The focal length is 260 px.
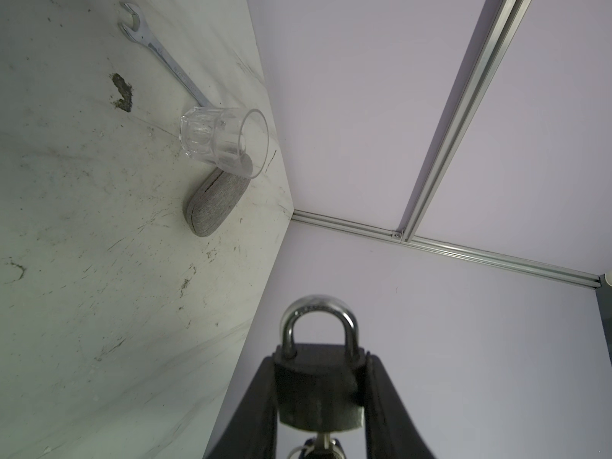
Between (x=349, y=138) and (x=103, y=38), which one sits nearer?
(x=103, y=38)

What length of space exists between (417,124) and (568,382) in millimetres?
734

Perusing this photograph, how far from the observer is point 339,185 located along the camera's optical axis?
739 millimetres

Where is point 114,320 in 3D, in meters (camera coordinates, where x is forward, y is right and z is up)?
(0.306, -0.214, -0.096)

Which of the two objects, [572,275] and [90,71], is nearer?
[90,71]

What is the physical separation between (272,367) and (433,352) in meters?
0.756

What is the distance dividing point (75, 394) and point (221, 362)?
1.098 feet

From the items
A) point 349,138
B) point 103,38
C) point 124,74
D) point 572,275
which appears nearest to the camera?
point 103,38

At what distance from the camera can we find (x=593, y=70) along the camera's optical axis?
0.343 meters

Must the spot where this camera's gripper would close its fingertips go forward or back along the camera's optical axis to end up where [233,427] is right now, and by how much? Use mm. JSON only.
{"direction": "back", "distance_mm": 28}

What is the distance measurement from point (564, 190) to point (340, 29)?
550 mm

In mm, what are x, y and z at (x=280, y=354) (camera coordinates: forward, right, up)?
(95, -9, -42)

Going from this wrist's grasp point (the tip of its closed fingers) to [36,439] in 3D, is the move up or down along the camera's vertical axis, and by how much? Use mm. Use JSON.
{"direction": "down", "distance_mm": 130}

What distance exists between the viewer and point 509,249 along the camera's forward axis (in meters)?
0.725

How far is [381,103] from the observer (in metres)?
0.501

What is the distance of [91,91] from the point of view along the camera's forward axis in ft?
0.773

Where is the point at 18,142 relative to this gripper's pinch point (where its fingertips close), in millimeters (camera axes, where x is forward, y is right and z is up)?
(104, -212, 108)

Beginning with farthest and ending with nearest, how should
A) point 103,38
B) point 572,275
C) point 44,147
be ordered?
point 572,275 > point 103,38 > point 44,147

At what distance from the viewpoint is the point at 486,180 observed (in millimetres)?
553

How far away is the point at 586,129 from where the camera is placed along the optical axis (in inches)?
15.92

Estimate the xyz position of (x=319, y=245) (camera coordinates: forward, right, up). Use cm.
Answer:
(86.6, 4.8, -5.1)

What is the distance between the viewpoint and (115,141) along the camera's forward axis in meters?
0.266

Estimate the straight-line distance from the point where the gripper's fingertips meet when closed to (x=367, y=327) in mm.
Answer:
702

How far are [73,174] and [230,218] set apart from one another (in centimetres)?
27.1

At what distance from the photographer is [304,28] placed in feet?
1.436

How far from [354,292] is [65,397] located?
0.644 meters

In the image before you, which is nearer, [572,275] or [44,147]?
[44,147]
